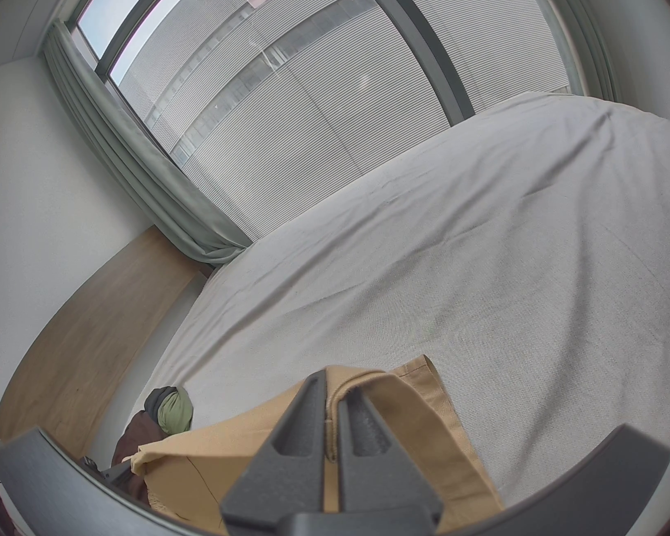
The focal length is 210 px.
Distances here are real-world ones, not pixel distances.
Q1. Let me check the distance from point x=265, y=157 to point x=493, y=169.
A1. around 39.3 inches

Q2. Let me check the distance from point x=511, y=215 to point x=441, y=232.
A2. around 4.5 inches

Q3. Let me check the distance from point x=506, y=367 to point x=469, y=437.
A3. around 2.8 inches

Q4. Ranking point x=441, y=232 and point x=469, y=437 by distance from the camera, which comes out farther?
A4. point x=441, y=232

